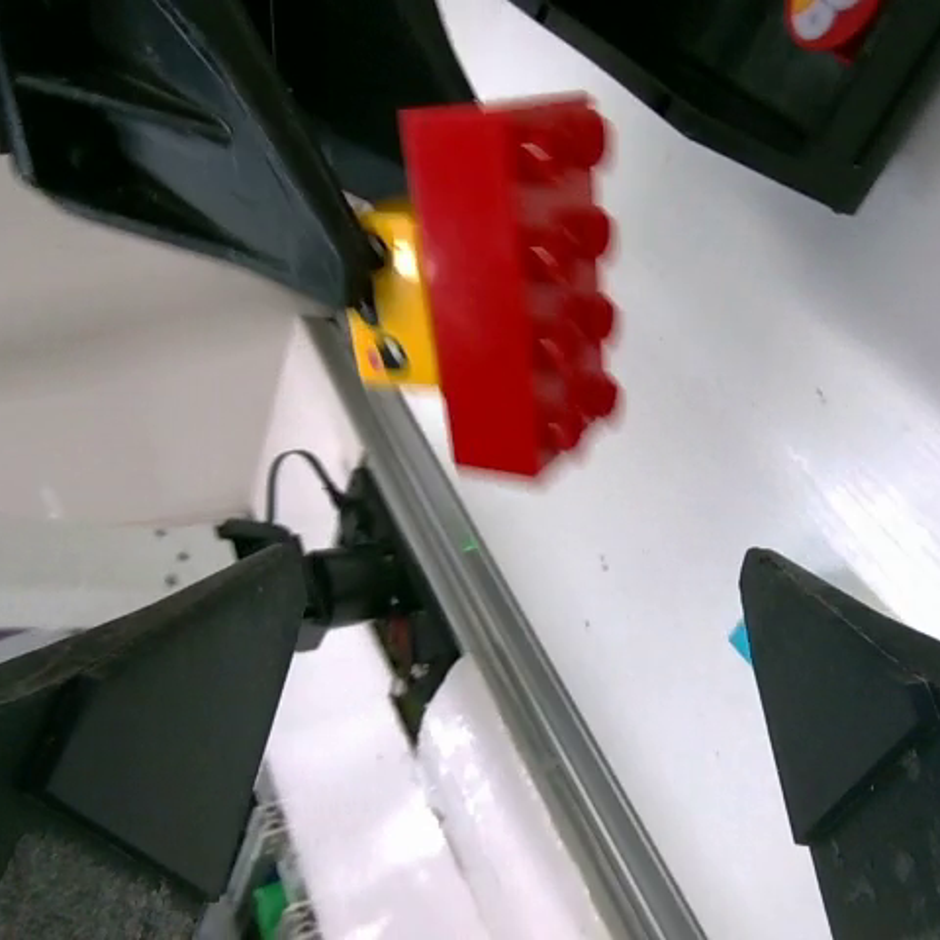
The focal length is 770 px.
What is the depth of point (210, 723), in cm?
10.9
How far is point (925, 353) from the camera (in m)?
0.279
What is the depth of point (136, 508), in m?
0.837
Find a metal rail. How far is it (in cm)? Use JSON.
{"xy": [639, 899], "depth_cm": 42.6}
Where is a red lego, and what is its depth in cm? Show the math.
Position in the image: (514, 226)
Edge pixels: (502, 107), (525, 474)
Apparent span = √((525 - 502)² + (474 - 107)²) = 368 px
Actual span ≈ 5.8 cm
Distance = focal length × actual span / apparent span = 770 × 5.8 / 368 = 12.1 cm
